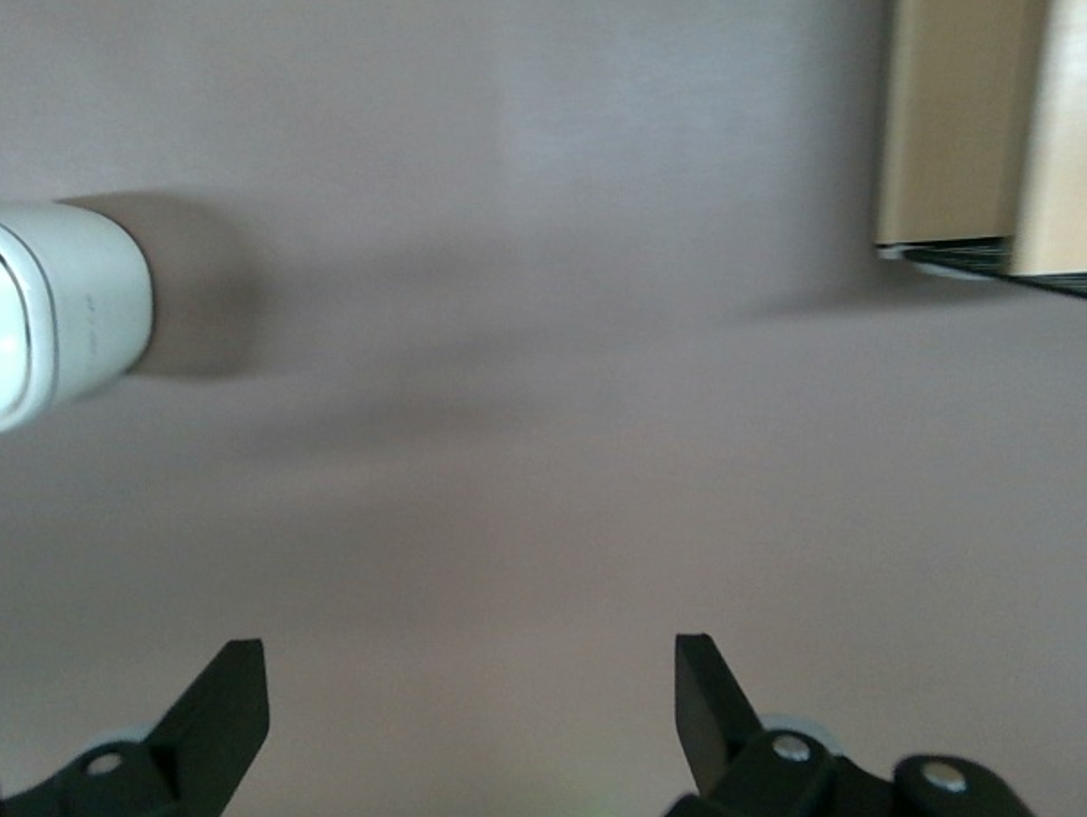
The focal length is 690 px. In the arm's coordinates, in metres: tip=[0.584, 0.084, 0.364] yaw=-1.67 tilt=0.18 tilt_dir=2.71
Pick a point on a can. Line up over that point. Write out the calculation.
Can: at (40, 320)
Going straight down, the gripper lands at: (537, 319)
Offset right in the image ~ -0.277 m
Offset up in the image ~ 0.027 m
Image right, in the arm's axes = (cos(yaw), sin(yaw)) = (cos(-1.67), sin(-1.67)) = (-0.099, -0.995)
Image up, in the arm's axes = (-sin(yaw), cos(yaw)) = (0.995, -0.099)
Move = offset right * image right + offset up * image up = -0.277 * (-0.099, -0.995) + 0.027 * (0.995, -0.099) = (0.054, 0.273) m
New position = tip + move = (0.584, 0.084) + (0.054, 0.273) = (0.638, 0.357) m
Length of the move = sqrt(0.054**2 + 0.273**2) = 0.278 m
Lined up before moving (within 0.02 m)? 0.278 >= 0.02, so no
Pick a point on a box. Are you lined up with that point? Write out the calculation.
Box: at (980, 105)
Going straight down, the gripper lands at: (537, 319)
Offset right in the image ~ 0.235 m
Offset up in the image ~ 0.130 m
Image right, in the arm's axes = (cos(yaw), sin(yaw)) = (cos(-1.67), sin(-1.67)) = (-0.099, -0.995)
Image up, in the arm's axes = (-sin(yaw), cos(yaw)) = (0.995, -0.099)
Move = offset right * image right + offset up * image up = 0.235 * (-0.099, -0.995) + 0.130 * (0.995, -0.099) = (0.106, -0.247) m
New position = tip + move = (0.584, 0.084) + (0.106, -0.247) = (0.690, -0.163) m
Length of the move = sqrt(0.106**2 + (-0.247)**2) = 0.269 m
Lined up (within 0.02 m)? 0.269 >= 0.02, so no
